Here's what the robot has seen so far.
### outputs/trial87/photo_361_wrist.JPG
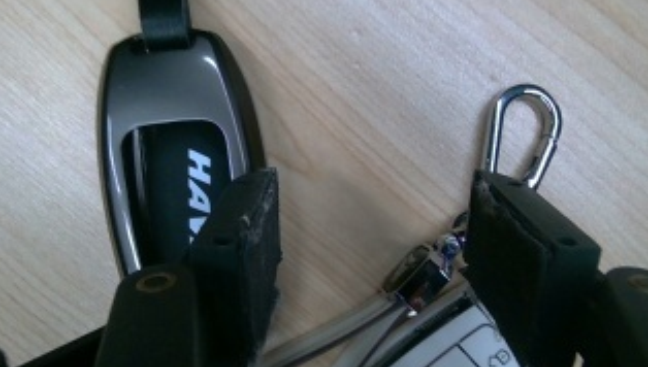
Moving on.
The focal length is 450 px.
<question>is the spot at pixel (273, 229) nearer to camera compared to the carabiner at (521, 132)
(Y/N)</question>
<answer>Y</answer>
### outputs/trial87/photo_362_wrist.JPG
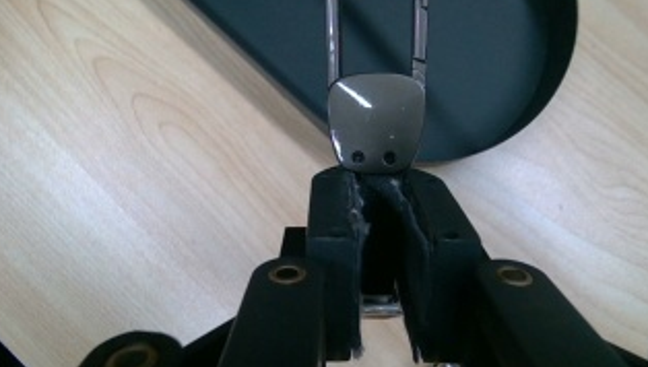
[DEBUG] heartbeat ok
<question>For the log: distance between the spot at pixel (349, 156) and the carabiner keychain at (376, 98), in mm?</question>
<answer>14</answer>
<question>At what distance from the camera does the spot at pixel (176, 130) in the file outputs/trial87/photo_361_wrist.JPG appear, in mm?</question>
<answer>113</answer>
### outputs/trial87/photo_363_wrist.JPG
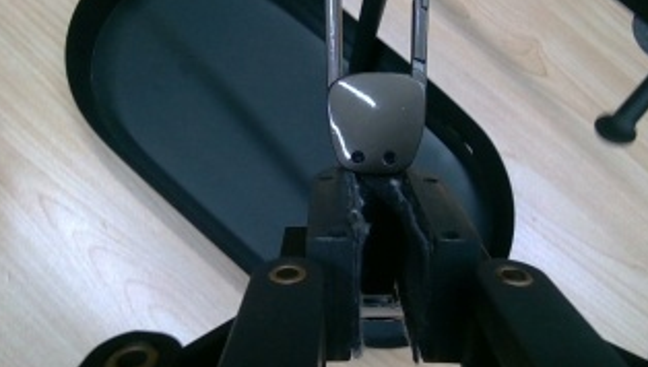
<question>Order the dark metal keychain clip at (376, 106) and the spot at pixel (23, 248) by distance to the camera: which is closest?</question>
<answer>dark metal keychain clip at (376, 106)</answer>
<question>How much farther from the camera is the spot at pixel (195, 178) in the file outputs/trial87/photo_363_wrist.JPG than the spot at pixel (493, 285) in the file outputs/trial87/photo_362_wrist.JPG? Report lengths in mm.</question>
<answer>211</answer>
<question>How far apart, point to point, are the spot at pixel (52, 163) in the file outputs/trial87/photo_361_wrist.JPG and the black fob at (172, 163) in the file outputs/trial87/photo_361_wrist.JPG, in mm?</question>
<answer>38</answer>
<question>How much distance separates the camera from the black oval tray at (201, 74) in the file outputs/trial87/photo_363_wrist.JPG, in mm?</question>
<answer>291</answer>
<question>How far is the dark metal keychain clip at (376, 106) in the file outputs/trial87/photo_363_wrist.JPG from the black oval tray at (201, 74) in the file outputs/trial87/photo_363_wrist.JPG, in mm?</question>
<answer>221</answer>
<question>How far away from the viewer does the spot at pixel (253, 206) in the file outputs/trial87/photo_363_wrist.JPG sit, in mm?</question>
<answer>278</answer>
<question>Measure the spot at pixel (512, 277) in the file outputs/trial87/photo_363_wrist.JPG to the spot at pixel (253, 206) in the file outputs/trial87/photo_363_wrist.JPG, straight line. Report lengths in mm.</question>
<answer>219</answer>
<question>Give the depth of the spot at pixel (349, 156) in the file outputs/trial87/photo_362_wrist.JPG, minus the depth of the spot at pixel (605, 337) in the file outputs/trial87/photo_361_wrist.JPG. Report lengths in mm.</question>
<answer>38</answer>
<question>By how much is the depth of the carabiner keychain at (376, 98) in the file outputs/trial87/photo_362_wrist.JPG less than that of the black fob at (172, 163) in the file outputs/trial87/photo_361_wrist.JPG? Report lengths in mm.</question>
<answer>20</answer>
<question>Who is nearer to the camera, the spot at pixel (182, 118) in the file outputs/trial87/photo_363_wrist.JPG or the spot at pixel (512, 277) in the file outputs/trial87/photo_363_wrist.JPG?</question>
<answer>spot at pixel (512, 277) in the file outputs/trial87/photo_363_wrist.JPG</answer>
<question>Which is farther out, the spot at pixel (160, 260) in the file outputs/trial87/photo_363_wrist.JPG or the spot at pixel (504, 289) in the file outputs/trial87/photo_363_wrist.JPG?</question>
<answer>spot at pixel (160, 260) in the file outputs/trial87/photo_363_wrist.JPG</answer>
